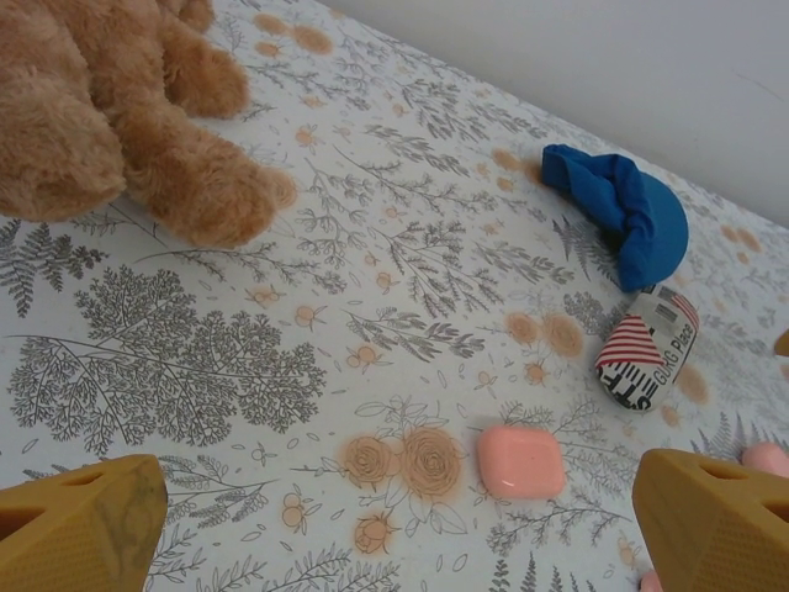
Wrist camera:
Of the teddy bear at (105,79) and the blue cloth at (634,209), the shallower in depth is the teddy bear.
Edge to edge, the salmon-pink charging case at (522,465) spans 4 centimetres.
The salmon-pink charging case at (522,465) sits 30 centimetres from the camera.
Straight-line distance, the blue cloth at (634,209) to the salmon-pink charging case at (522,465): 30 centimetres.
